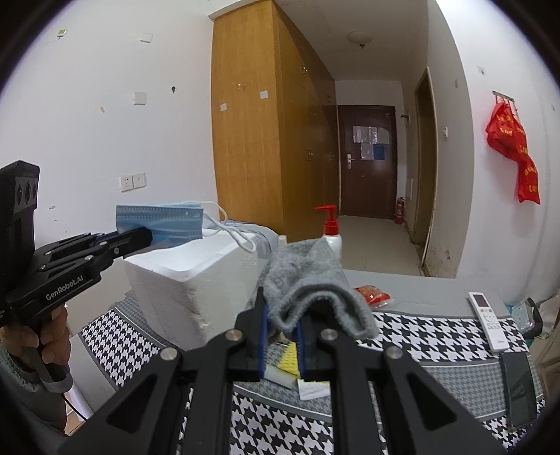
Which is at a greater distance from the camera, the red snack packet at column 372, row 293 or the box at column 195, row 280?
The red snack packet is further.
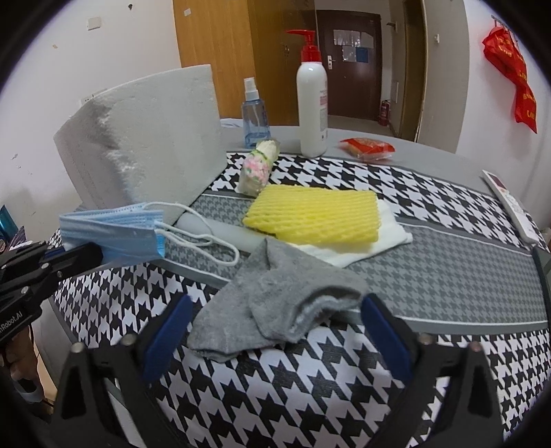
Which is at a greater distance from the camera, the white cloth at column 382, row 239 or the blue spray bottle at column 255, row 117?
The blue spray bottle is further.
